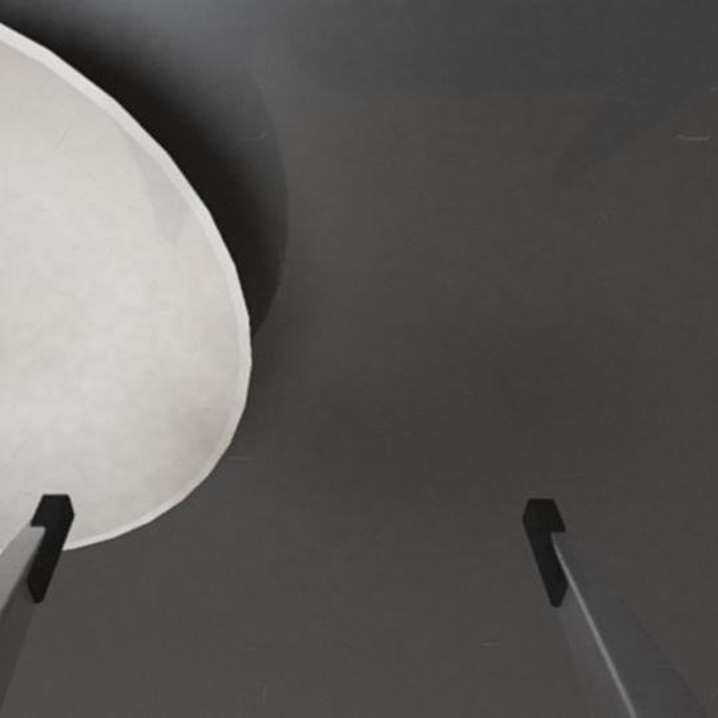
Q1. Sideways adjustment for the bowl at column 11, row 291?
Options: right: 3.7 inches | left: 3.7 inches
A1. left: 3.7 inches

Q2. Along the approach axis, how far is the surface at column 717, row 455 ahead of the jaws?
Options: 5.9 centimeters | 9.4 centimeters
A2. 9.4 centimeters

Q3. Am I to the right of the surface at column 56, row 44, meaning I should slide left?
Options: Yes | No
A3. Yes

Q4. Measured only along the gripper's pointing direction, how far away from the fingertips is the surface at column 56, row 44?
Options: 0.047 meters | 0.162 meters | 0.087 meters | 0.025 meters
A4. 0.087 meters

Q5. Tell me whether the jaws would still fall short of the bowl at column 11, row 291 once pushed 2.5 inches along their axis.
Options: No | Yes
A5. Yes

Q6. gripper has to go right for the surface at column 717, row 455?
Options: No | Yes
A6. Yes

